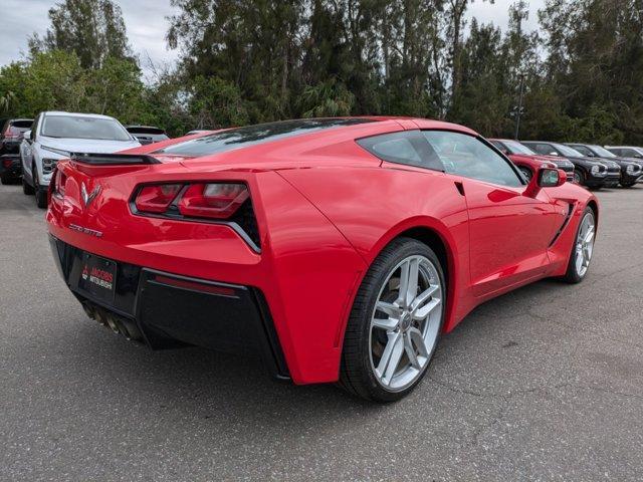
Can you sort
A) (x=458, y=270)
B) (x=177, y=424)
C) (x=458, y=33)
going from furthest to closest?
(x=458, y=33) → (x=458, y=270) → (x=177, y=424)

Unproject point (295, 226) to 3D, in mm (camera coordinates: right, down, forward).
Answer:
(-91, -52, 1815)

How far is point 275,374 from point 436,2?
41.0 m

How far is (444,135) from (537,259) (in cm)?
120

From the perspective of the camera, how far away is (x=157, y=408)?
221 cm

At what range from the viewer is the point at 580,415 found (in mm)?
2246

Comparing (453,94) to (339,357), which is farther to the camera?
(453,94)

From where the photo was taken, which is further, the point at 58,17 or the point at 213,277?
the point at 58,17

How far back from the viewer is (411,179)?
2.36m

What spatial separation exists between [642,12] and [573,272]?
44.8 metres

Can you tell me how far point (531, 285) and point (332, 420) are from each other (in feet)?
9.13

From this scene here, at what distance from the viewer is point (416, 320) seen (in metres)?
2.43

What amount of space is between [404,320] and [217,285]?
3.07 ft

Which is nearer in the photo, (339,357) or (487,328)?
(339,357)

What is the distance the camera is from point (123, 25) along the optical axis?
4938 cm

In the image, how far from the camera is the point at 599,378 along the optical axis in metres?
2.62

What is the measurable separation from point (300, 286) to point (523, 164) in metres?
11.1

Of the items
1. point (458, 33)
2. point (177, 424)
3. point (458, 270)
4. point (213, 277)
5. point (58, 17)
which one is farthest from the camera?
point (58, 17)

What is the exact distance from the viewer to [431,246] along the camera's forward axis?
2525 millimetres

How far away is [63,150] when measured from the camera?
7473 millimetres

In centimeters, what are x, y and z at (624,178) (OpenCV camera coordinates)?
(1068, -221, 1808)

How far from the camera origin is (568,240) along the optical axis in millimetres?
3988

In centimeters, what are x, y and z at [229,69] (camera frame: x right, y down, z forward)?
(-531, -990, 2964)
